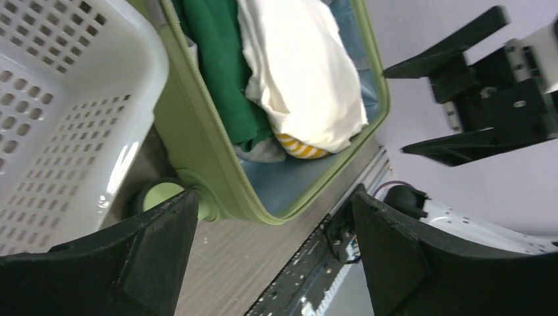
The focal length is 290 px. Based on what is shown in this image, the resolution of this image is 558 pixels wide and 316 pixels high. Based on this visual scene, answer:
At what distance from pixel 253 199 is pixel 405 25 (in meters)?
0.650

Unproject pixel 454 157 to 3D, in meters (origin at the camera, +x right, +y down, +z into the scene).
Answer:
(0.196, -0.003, 0.314)

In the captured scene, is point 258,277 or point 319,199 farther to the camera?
point 319,199

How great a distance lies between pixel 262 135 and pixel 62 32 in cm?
20.2

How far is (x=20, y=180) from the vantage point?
8.35 inches

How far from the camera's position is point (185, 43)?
209mm

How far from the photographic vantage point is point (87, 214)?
163 millimetres

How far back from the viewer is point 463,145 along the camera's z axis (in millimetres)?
281

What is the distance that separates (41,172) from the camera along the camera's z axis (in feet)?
0.670

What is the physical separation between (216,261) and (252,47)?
0.250m

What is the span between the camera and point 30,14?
0.198 meters

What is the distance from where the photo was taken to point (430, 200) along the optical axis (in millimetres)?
502

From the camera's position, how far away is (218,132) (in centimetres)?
22.4

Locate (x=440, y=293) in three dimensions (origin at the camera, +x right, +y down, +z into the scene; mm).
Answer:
(39, 32, 67)

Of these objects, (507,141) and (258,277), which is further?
(258,277)

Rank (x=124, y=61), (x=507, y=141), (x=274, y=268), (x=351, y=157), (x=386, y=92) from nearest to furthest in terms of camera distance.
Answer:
(x=124, y=61) < (x=507, y=141) < (x=351, y=157) < (x=274, y=268) < (x=386, y=92)

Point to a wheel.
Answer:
[158, 197]

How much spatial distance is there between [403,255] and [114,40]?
0.229 meters
